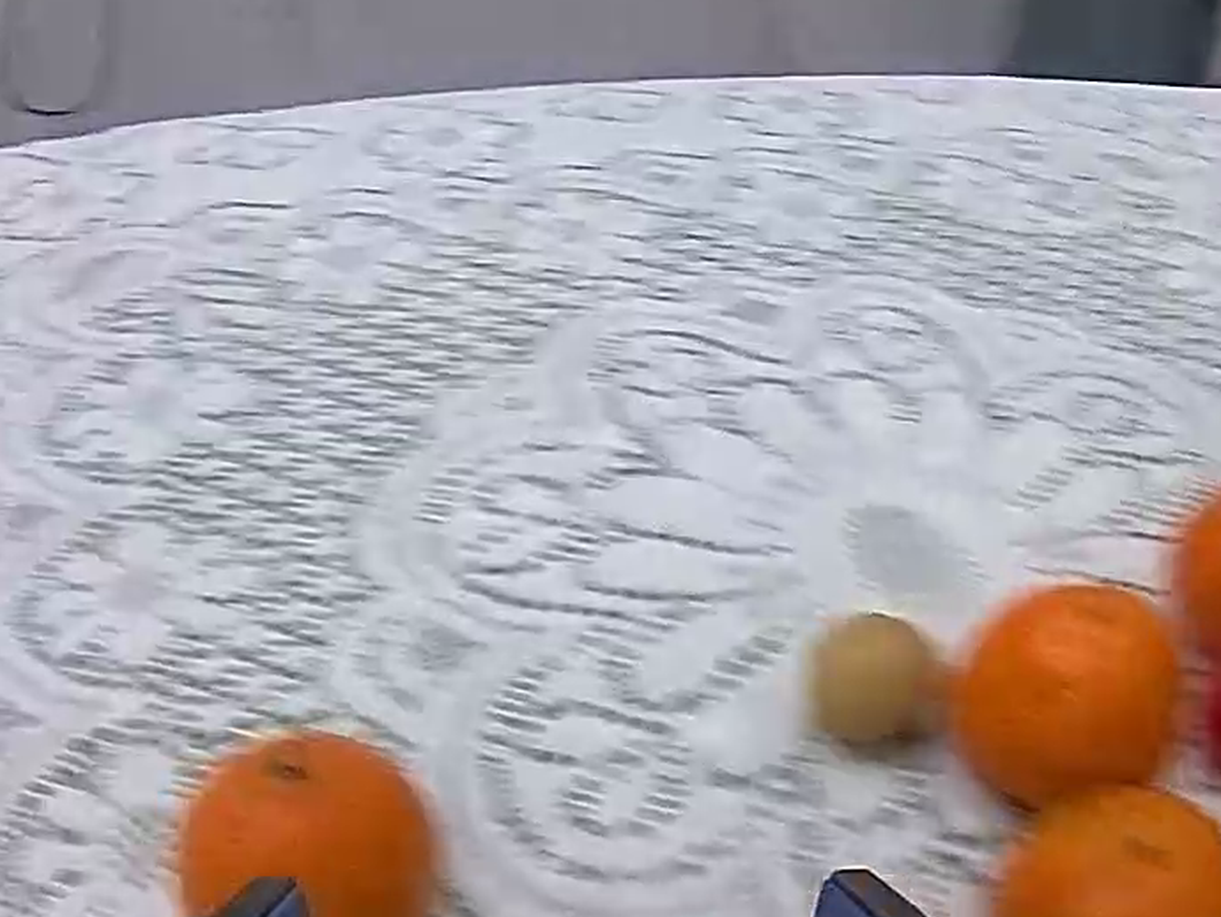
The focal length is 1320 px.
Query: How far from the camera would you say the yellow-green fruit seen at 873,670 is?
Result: About 24.5 centimetres.
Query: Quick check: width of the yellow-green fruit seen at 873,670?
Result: About 2.6 centimetres.
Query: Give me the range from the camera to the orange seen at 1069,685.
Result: About 22.4 centimetres.
